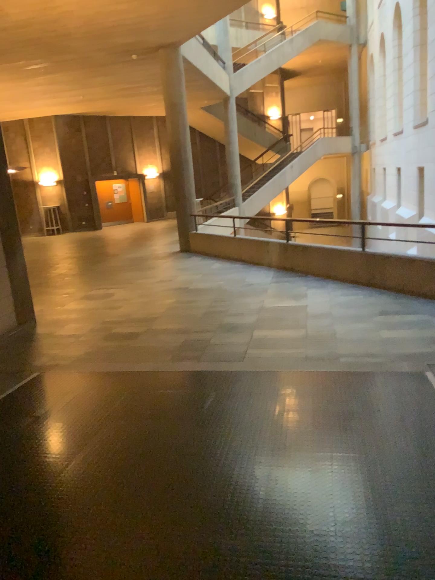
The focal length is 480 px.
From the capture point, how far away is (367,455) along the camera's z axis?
279 centimetres

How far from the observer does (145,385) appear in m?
4.14

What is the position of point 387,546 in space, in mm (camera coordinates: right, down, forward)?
(737, 1132, 2053)

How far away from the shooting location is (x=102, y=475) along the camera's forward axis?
2.75 meters

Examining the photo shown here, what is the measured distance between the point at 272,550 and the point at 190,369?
252 centimetres

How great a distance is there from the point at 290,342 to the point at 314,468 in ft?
7.64

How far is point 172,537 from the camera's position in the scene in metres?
2.21

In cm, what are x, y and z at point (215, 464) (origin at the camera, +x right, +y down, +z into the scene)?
(-1, 106, 279)

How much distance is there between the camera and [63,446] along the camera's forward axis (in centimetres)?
313

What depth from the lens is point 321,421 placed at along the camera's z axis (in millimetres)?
3246

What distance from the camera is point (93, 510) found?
245 centimetres

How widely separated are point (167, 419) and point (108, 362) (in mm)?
1566

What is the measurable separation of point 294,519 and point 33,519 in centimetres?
131

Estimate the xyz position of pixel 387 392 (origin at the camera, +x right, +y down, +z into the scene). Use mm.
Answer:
(1313, 833, 3658)

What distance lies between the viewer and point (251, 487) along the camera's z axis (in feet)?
8.34

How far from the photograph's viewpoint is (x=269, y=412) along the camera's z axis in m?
3.44
